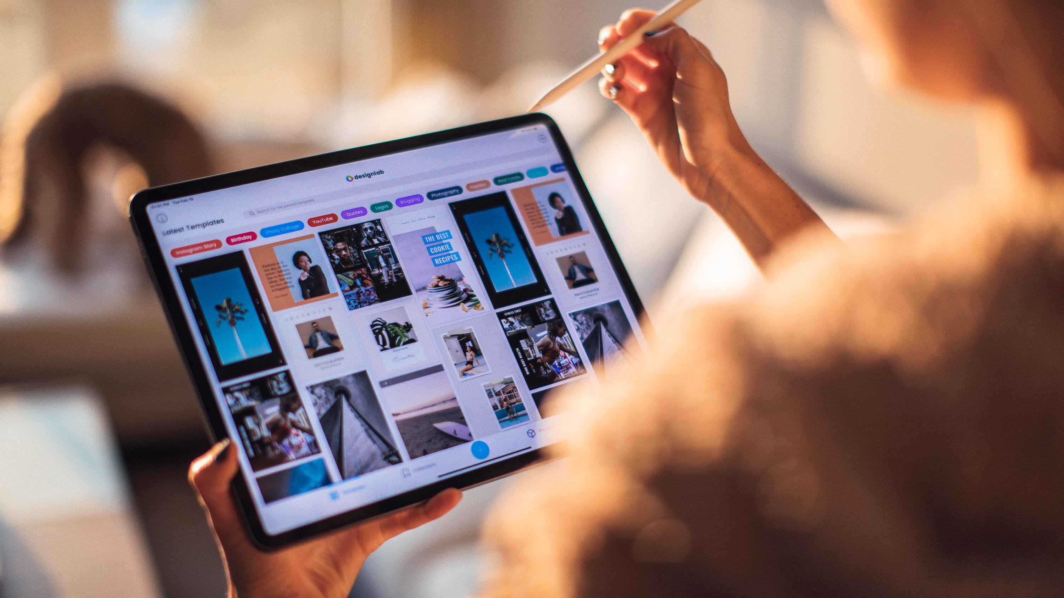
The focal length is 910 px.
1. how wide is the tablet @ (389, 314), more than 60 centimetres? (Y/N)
N.
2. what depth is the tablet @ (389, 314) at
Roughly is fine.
54 centimetres from the camera.
